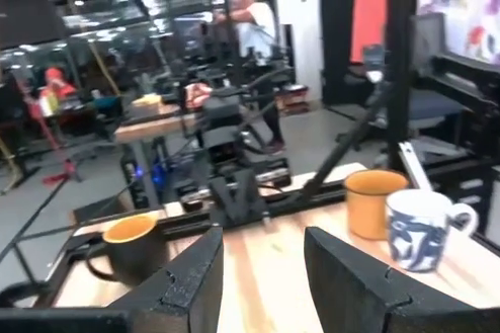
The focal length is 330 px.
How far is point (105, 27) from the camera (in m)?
4.069
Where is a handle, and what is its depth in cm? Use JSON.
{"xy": [461, 209], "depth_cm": 46.4}
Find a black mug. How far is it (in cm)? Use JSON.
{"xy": [133, 247], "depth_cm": 52.3}
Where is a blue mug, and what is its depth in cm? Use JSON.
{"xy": [423, 213], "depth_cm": 45.0}
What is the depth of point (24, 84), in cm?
406.7
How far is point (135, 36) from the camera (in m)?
4.135
